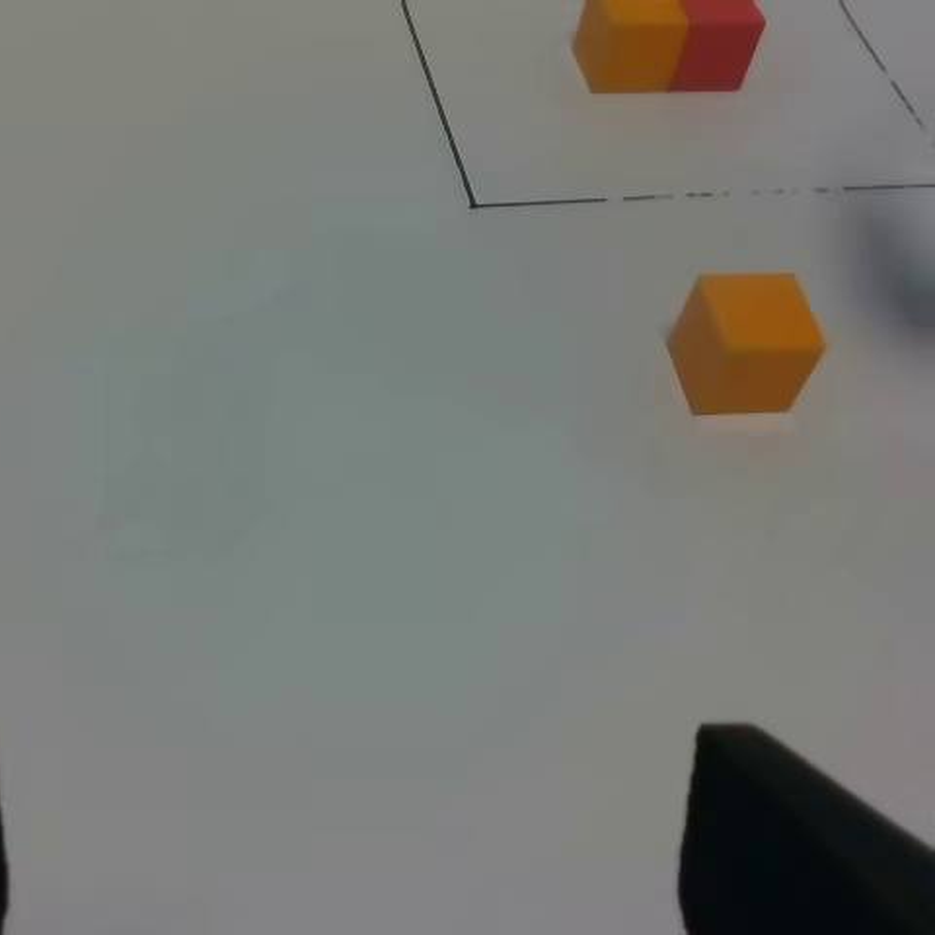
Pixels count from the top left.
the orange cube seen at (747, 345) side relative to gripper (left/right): right
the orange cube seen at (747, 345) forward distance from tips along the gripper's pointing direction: 33 centimeters
